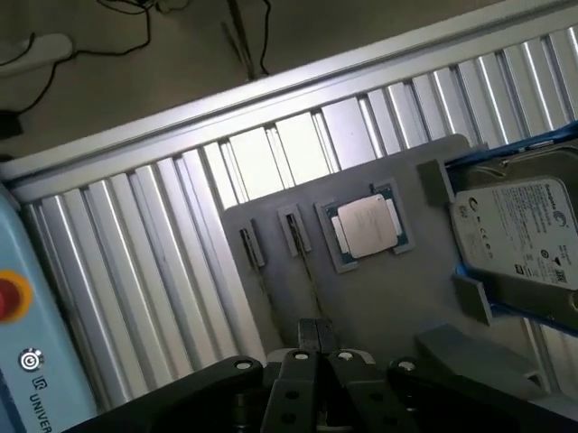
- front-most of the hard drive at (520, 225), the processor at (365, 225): The hard drive.
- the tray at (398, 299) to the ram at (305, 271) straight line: 3in.
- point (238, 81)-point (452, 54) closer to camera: Point (452, 54).
